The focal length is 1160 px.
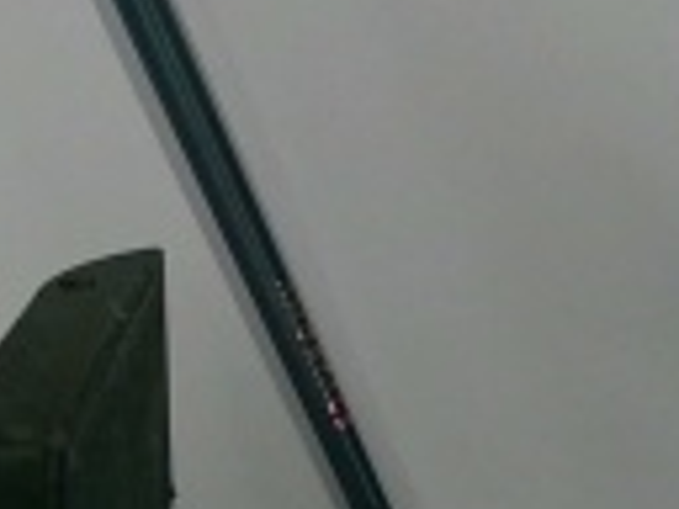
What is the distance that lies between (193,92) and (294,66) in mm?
18

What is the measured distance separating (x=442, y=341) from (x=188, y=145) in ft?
0.161

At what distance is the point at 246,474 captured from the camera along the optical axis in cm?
16.4

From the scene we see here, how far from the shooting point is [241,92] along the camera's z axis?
18.4cm

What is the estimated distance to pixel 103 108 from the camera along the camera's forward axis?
181 mm

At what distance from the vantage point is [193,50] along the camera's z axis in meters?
0.185

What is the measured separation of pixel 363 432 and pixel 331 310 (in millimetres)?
19

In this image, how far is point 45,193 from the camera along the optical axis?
0.176 meters

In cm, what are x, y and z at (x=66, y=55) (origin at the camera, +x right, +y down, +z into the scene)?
(-4.3, -3.2, 18.4)

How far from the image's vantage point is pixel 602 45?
0.629 feet

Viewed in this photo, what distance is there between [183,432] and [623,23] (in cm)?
9.9

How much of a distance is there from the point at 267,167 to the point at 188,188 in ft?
0.042

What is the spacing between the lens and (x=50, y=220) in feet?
0.573

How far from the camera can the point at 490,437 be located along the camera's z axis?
0.552ft

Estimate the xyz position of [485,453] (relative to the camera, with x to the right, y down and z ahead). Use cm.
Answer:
(2.1, 2.9, 16.8)

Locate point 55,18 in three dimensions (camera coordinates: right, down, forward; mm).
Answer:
(-46, -38, 186)

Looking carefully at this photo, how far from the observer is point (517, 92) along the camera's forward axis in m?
0.187
